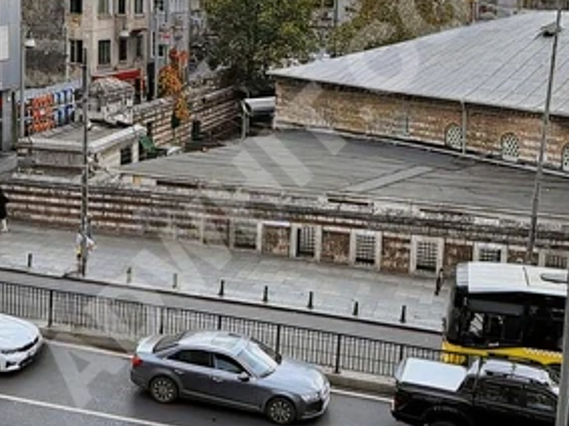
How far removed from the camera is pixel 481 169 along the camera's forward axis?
110 feet

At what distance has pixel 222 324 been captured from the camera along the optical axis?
857 inches

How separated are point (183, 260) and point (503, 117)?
12.9 m

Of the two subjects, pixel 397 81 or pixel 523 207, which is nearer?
pixel 523 207

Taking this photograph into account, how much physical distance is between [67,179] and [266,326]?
40.9ft

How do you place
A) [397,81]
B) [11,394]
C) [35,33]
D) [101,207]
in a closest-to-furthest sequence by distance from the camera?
[11,394] < [101,207] < [397,81] < [35,33]

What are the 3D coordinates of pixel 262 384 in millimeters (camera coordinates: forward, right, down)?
(17751, -398, 3111)

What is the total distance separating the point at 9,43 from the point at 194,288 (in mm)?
20941

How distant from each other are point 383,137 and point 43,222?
13719mm

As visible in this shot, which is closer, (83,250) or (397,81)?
(83,250)

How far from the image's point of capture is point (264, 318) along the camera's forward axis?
23052 millimetres

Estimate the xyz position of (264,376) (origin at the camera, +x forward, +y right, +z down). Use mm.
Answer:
(17915, -366, 2994)

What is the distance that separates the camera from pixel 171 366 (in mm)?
18200

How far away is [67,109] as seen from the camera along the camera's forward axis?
45.5 meters

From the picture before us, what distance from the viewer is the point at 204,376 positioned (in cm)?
1804

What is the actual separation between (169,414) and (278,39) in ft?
123

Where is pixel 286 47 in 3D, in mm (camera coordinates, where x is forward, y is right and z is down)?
(53253, 114, -9256)

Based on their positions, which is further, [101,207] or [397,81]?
[397,81]

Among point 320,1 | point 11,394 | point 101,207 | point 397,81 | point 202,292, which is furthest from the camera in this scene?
point 320,1

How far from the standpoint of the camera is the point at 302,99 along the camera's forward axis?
131 ft

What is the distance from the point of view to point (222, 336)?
18798 millimetres

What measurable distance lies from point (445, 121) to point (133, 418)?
21.2 m

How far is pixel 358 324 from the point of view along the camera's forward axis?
920 inches
